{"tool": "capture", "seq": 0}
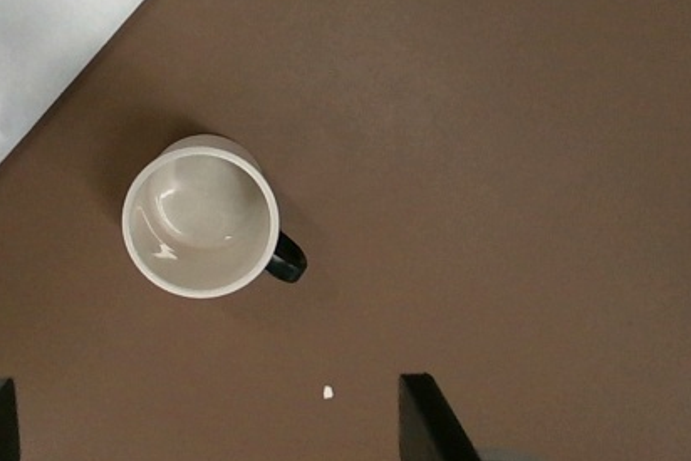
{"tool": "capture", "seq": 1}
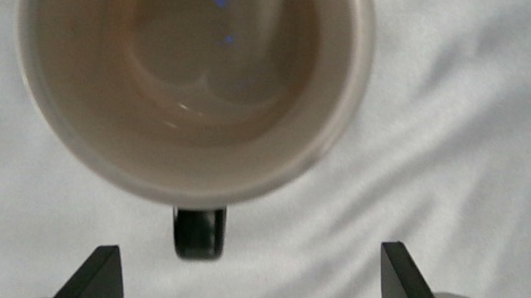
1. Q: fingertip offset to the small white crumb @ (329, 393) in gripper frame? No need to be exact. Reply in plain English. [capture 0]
The move is 74 millimeters to the right, 170 millimeters down and 324 millimeters forward.
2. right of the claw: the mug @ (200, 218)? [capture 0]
No.
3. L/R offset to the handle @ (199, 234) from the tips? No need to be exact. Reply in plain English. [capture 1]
Approximately 19 millimeters to the left.
